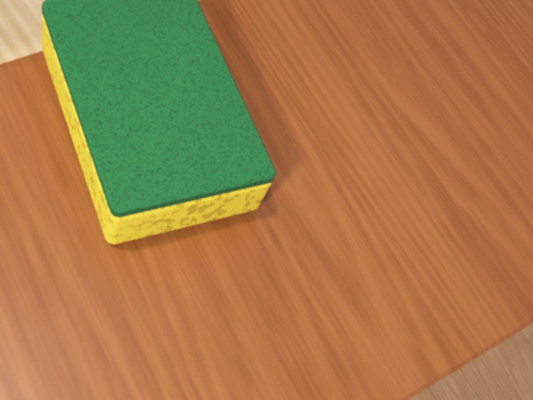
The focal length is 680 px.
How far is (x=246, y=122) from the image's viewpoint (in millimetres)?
297

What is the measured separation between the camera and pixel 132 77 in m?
0.292

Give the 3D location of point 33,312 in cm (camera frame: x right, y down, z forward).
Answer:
(-9.0, 4.4, 26.2)

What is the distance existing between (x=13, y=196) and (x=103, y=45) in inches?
2.97

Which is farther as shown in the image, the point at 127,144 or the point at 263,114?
the point at 263,114

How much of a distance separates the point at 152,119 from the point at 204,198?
4.0cm

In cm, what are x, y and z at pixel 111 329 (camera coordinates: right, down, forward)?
(-6.1, 5.1, 26.7)

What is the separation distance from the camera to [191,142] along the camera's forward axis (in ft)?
0.929

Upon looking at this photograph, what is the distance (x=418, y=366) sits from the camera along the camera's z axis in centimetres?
29.6

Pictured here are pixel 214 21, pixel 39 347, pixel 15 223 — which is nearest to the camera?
pixel 39 347

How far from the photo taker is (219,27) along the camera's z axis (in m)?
0.363

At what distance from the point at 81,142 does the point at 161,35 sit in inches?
2.48

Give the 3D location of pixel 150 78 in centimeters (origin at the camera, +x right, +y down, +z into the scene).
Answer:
(-5.0, -5.3, 29.4)

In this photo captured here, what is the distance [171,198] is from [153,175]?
0.49 inches

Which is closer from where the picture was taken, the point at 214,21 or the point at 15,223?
the point at 15,223

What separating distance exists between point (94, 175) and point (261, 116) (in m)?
0.100

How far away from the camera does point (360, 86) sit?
370 millimetres

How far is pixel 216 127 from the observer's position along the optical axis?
291mm

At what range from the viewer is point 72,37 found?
0.962 ft

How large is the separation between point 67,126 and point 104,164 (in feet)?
0.171

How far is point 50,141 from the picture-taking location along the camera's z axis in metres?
0.301

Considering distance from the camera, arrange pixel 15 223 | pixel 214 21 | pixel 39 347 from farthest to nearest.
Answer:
pixel 214 21 → pixel 15 223 → pixel 39 347

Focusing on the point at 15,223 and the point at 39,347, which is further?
the point at 15,223
